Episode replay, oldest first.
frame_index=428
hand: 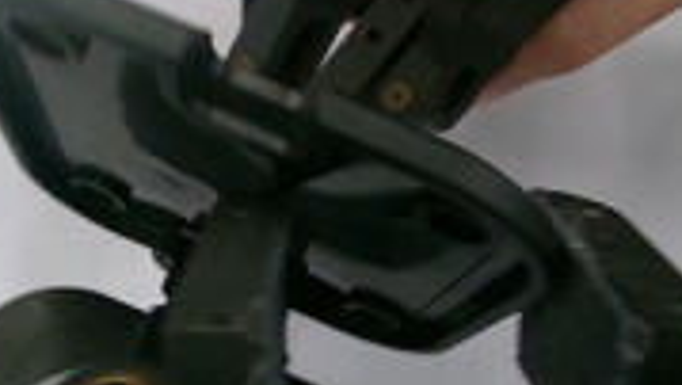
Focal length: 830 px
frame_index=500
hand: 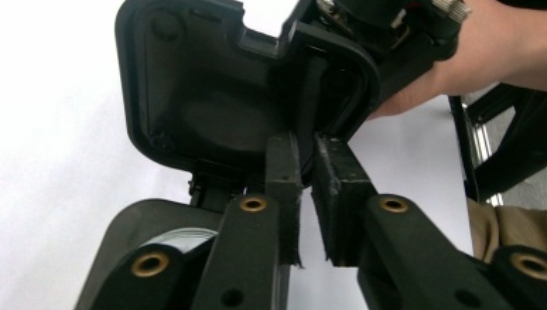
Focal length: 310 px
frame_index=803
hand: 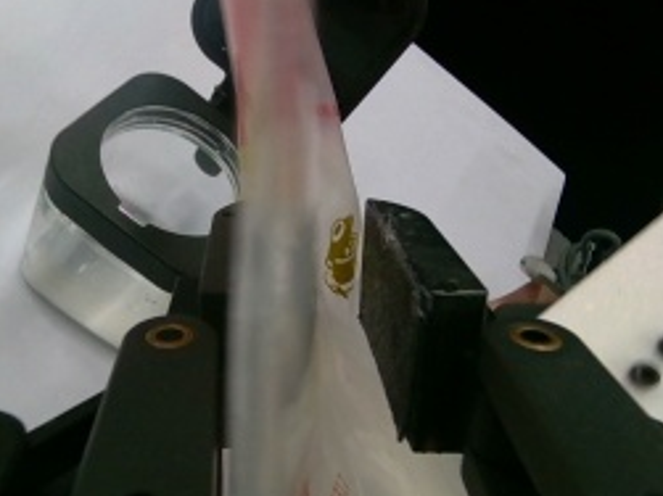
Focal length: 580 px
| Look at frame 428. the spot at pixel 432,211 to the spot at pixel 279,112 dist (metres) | 0.02 |
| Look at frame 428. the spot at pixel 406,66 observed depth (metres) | 0.16 |
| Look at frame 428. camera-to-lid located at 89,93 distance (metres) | 0.10 |
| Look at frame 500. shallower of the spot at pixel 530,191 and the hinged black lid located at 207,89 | hinged black lid located at 207,89 |
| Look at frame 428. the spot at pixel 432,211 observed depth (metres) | 0.09 |
